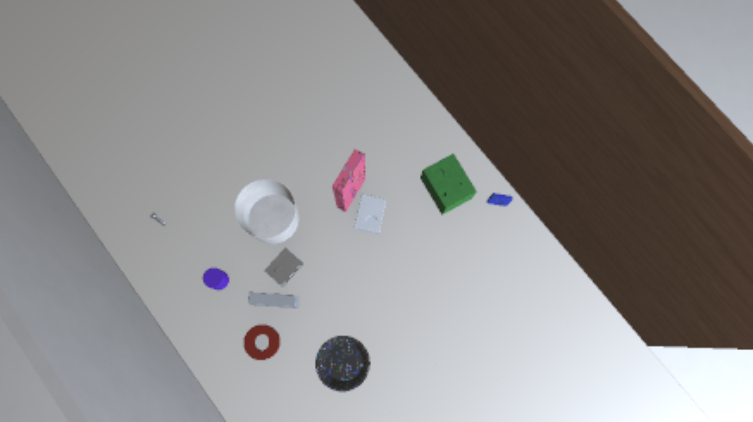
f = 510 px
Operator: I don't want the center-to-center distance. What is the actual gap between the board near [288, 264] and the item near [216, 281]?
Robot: 3.0 inches
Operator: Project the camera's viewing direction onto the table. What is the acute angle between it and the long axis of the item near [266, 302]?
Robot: 90 deg
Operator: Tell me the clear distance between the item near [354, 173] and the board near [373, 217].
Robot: 0.5 inches
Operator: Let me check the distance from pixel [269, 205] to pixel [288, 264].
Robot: 5.3 inches
